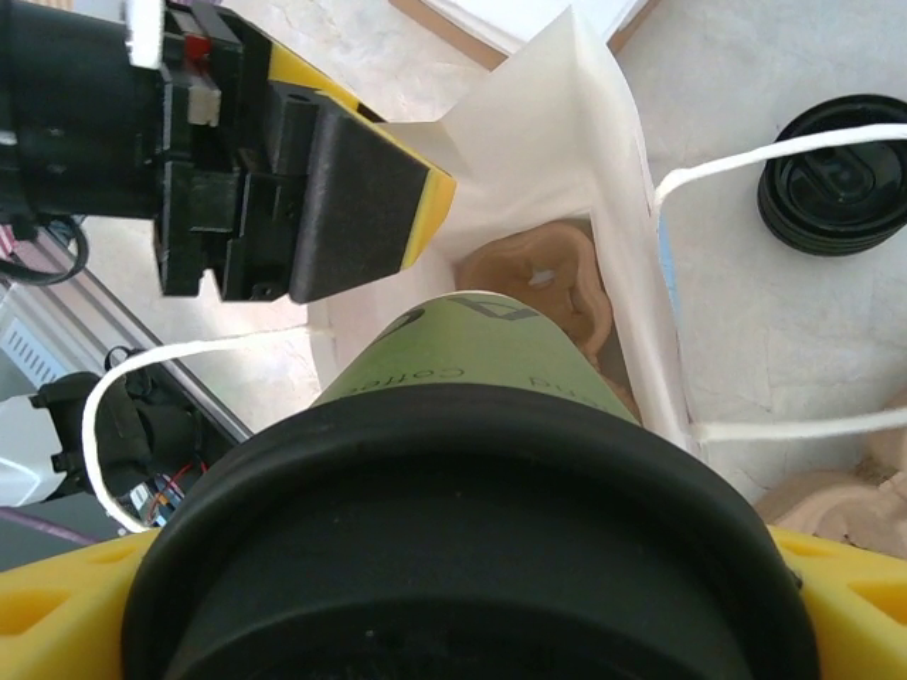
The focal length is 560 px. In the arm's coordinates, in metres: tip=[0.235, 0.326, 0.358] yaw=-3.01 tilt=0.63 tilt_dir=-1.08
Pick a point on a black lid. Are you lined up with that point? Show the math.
Black lid: pixel (832, 201)
Spot straight below the gripper: (455, 551)
Gap right in the picture: about 0.172 m
Gap up in the picture: about 0.153 m
Picture right, in the arm's axes = (cos(yaw), sin(yaw)) = (cos(-3.01), sin(-3.01)) = (-0.991, -0.131)
Picture up, in the arm's axes = (-sin(yaw), cos(yaw)) = (0.131, -0.991)
Move = gap right * picture right + gap up * picture up = 0.172 * (-0.991, -0.131) + 0.153 * (0.131, -0.991) = (-0.150, -0.174) m
Target = tip + move = (0.235, 0.326) + (-0.150, -0.174) = (0.085, 0.152) m
Length of the move = sqrt((-0.150)^2 + (-0.174)^2) = 0.230 m
Lined up (within 0.02 m)? 0.230 >= 0.02, so no
